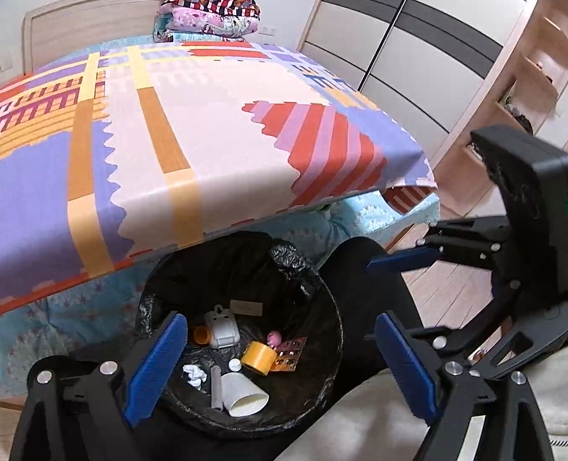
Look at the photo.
Judging from the image, how far is the colourful patterned mat @ column 149, row 139 from the yellow tape roll @ column 259, row 356?
329 millimetres
Judging from the image, how far is the point at column 194, row 282 from the black bag @ column 317, row 286?
165 millimetres
Judging from the image, how far is the white paper cup @ column 244, row 395 from the orange cap @ column 202, row 333?
130 millimetres
Judging from the image, how far is the white plastic case @ column 223, row 328 from the point at column 255, row 212?
225 millimetres
Judging from the image, how far is the blister pack @ column 290, row 353 from the point at column 360, row 140?
335 millimetres
Judging from the image, how far is the point at column 82, row 341 from the point at column 237, row 399?
279 millimetres
Depth estimate for the yellow tape roll @ column 259, row 356, please.
358 millimetres
